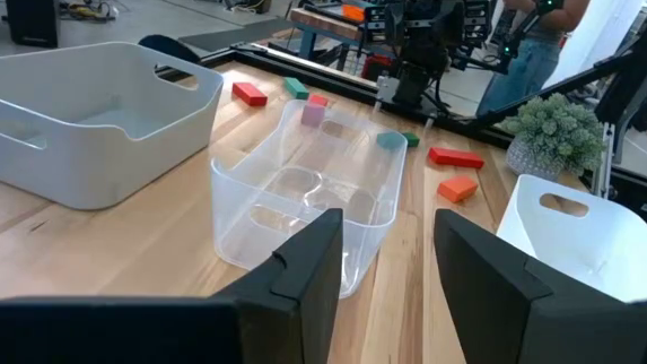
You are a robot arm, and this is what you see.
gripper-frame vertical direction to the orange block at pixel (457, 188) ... Down.
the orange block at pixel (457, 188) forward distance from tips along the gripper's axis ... 35 cm.
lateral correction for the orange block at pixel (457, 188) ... Right.
